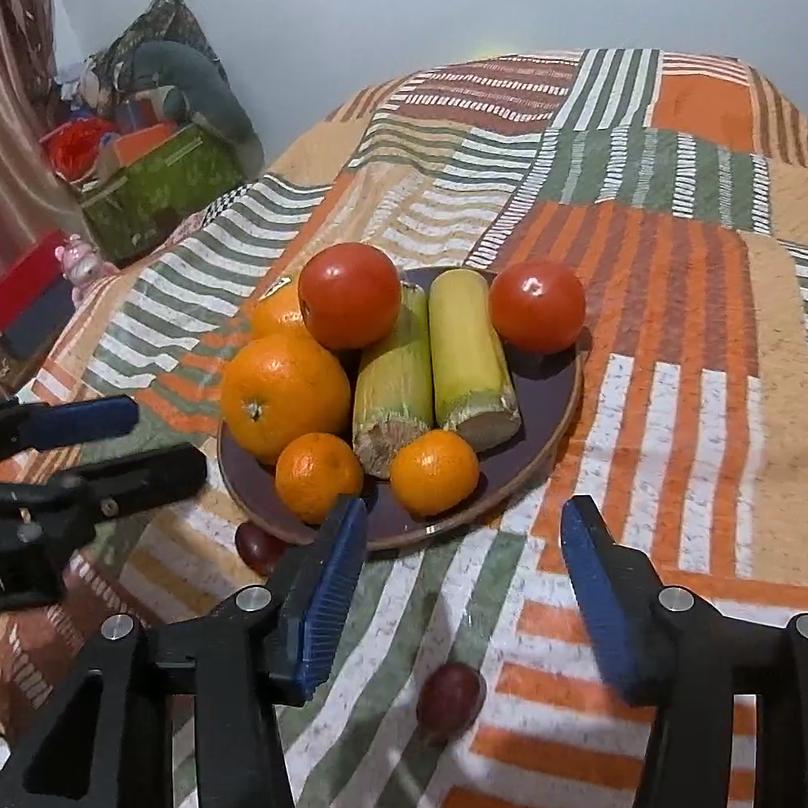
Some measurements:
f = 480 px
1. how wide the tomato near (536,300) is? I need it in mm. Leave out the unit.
44
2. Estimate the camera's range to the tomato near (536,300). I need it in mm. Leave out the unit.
207
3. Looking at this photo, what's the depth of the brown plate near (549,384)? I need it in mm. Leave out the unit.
217
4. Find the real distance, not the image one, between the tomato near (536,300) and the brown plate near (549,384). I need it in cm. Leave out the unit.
3.9
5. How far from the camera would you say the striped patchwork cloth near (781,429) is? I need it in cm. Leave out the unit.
17.8
